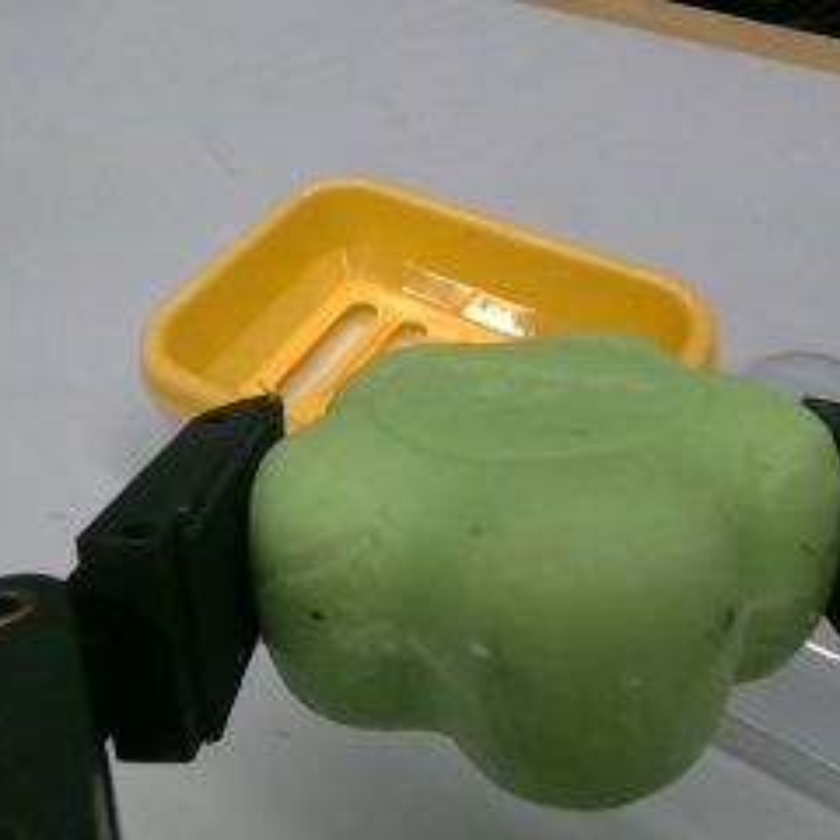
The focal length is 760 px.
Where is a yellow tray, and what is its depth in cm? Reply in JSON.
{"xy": [372, 271], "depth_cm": 23.5}
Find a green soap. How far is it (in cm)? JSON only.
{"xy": [547, 516], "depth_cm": 6.6}
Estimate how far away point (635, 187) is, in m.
0.28
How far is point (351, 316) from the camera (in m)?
0.23
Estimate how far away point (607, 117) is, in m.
0.31
